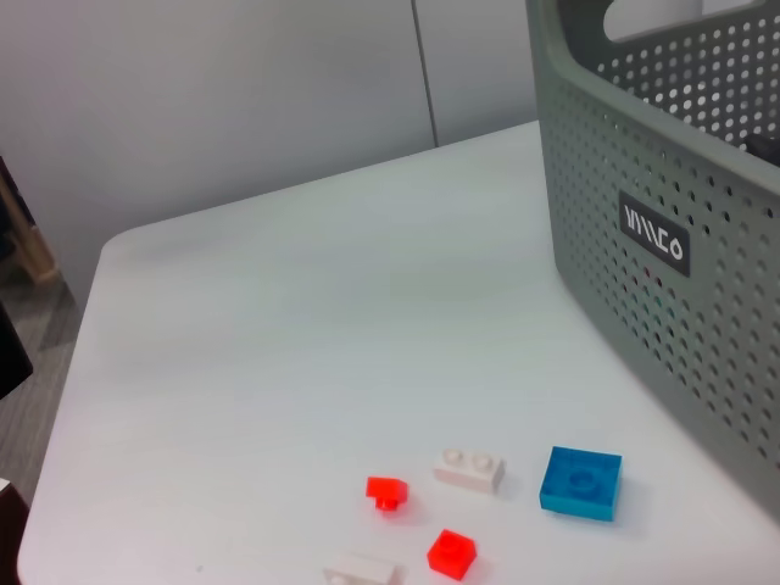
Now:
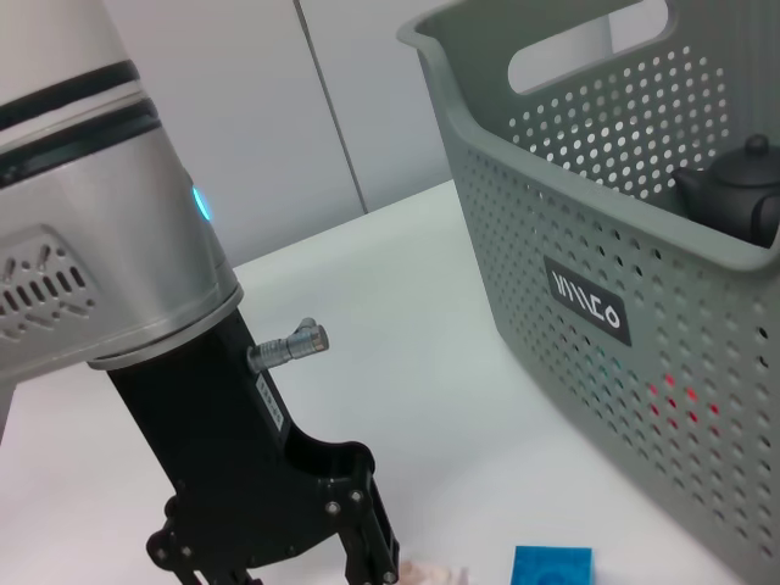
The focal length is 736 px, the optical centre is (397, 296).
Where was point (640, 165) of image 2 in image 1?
[715, 126]
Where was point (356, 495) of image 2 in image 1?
moved
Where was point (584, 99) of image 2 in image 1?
[672, 54]
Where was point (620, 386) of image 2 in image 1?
[672, 316]
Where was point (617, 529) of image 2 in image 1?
[646, 445]
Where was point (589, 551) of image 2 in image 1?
[619, 458]
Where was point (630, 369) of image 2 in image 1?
[684, 300]
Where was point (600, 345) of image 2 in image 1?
[659, 277]
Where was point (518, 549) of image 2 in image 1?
[555, 449]
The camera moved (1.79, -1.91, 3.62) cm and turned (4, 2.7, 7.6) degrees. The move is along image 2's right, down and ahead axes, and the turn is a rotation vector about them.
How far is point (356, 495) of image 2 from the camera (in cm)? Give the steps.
In image 1: it moved, so can't triangulate
Estimated depth ≈ 25.8 cm
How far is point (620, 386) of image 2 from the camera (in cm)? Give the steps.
In image 1: (672, 316)
Lens distortion: small
Without the rotation = (672, 316) rotated by (-4, -2.7, -7.6) degrees = (637, 333)
Disparity in y = 333 - 386 = -53 px
Pixels from centre = 333 - 296 = 37 px
Depth = (focal length * move down - pixels from centre * move ahead) / disparity = (736 * (-1.91) - 37 * 3.62) / (-53) = (-1405.76 - 133.94) / (-53) = -1539.7 / (-53) = 29.1 cm
